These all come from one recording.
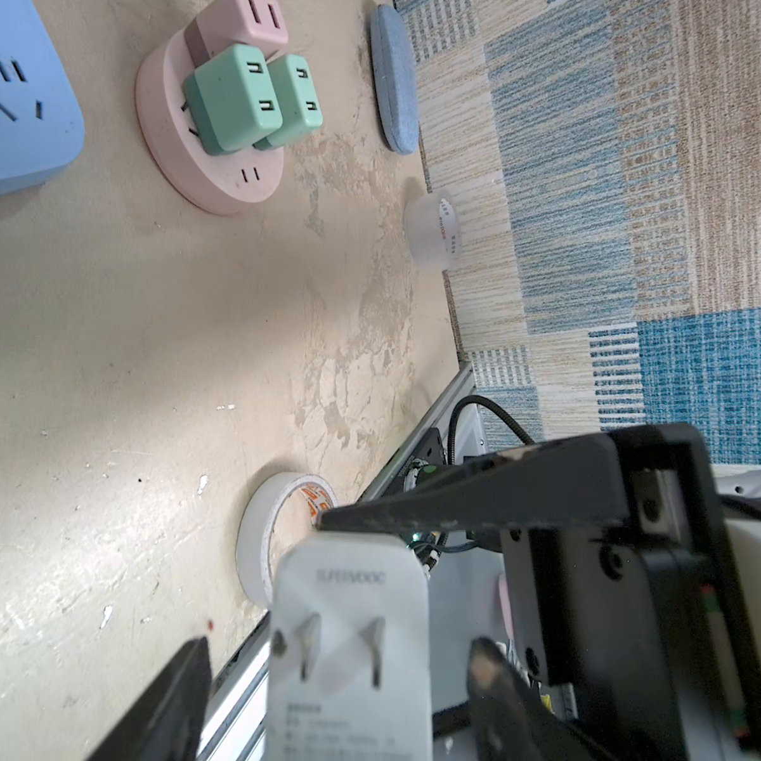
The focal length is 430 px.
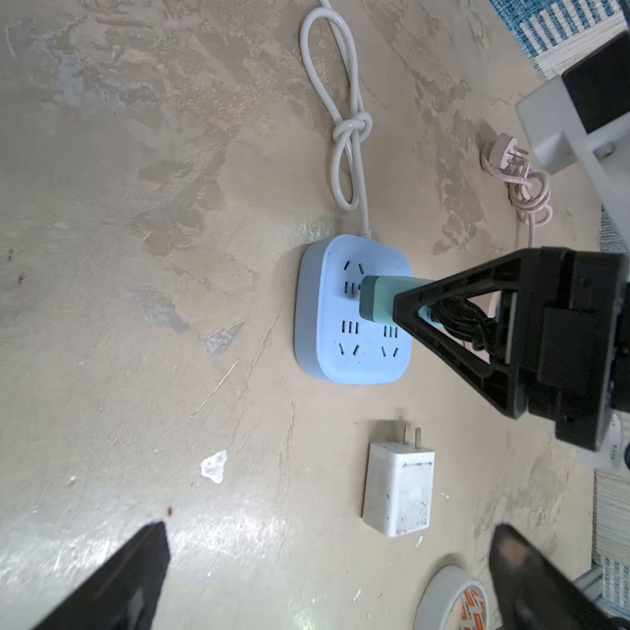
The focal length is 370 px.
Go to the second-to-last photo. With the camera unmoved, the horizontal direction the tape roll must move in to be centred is right.
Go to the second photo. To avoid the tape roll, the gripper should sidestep left.
